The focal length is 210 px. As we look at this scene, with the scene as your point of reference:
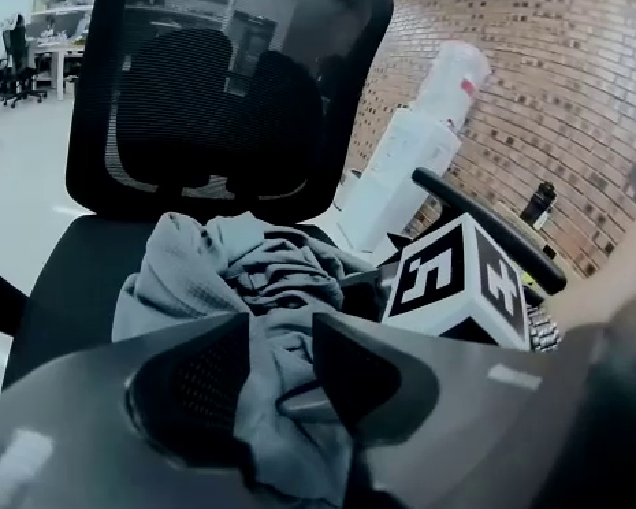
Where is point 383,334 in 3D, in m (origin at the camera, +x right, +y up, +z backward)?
(0.025, -0.030, -0.078)

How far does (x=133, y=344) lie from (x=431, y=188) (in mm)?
385

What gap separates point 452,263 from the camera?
5.02 inches

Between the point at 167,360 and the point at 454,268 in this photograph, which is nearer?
the point at 167,360

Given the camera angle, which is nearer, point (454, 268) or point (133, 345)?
point (133, 345)

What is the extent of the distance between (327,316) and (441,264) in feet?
0.29

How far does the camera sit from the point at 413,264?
0.530 ft

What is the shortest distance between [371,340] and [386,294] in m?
0.11

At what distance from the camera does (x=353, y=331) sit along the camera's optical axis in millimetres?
82

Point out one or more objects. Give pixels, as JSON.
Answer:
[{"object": "garment", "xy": [241, 271]}]

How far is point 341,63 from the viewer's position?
0.28m

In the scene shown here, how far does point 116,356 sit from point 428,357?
0.09 m

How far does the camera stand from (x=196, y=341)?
0.209 feet

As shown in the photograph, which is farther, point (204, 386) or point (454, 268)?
point (454, 268)

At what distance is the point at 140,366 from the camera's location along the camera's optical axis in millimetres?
43

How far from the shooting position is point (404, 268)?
0.553 feet

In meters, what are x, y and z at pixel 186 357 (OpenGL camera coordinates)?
(-0.039, -0.034, -0.056)

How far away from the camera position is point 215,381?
2.90 inches
